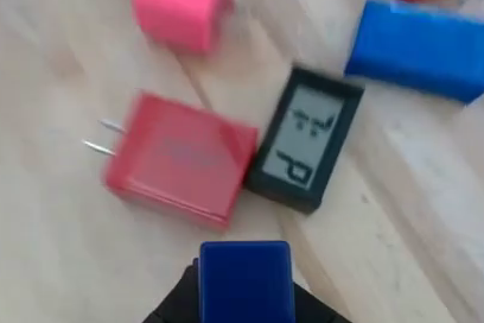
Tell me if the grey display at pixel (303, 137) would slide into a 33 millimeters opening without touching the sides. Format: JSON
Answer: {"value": true}
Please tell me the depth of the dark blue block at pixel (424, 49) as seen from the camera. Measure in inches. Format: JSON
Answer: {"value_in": 7.0}
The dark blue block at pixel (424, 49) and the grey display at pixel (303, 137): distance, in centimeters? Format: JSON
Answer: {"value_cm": 7.2}
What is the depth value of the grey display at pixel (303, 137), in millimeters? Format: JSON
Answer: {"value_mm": 176}
